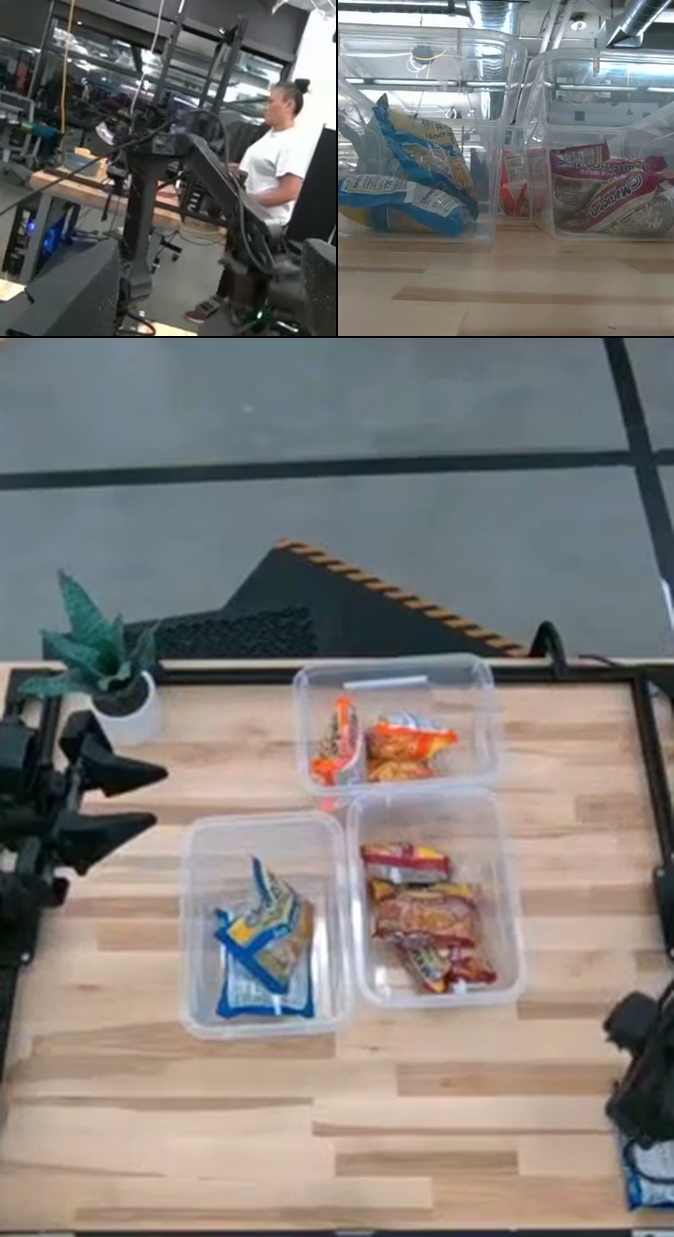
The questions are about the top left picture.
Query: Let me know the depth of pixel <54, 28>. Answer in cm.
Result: approximately 480.8 centimeters
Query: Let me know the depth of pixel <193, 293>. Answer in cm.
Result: approximately 326.6 centimeters
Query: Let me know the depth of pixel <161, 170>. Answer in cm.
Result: approximately 71.4 centimeters
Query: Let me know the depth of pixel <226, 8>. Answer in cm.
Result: approximately 507.9 centimeters
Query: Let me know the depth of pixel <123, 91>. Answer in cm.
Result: approximately 496.0 centimeters
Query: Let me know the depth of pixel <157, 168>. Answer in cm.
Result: approximately 71.1 centimeters
